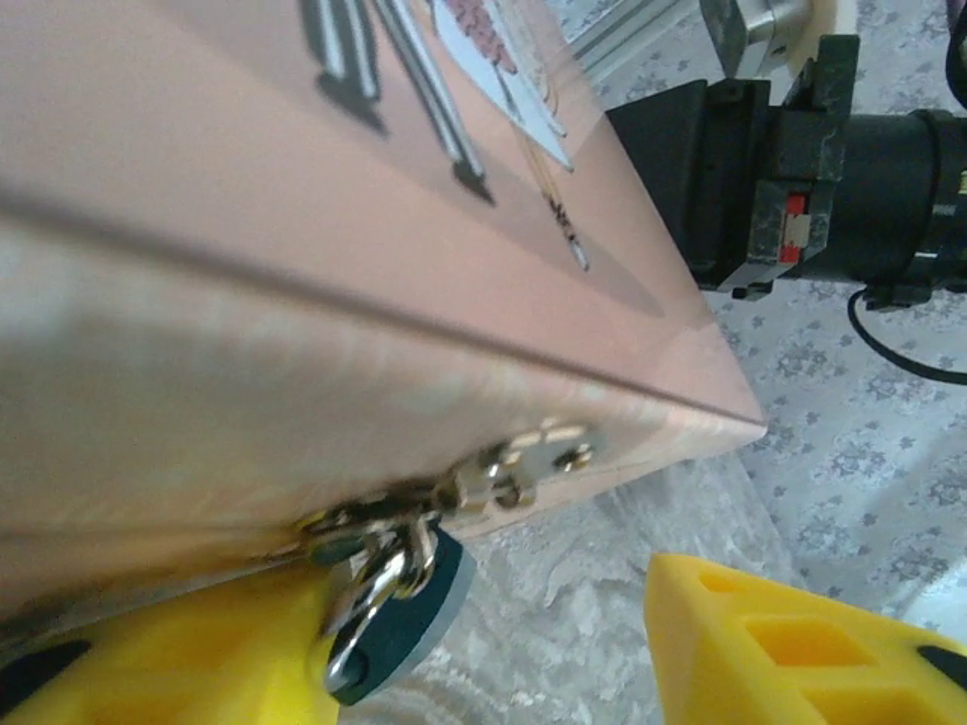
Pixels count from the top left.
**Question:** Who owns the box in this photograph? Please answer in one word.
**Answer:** Unknown

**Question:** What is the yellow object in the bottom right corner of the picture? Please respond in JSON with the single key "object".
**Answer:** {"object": "gripper finger"}

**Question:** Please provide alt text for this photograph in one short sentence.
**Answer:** A close view of a pinkish box with a metal fitting on its side, seen between yellow gripper fingers.

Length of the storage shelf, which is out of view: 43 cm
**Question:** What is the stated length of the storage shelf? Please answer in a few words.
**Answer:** 43 cm

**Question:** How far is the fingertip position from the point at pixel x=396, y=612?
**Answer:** 1.6 centimeters

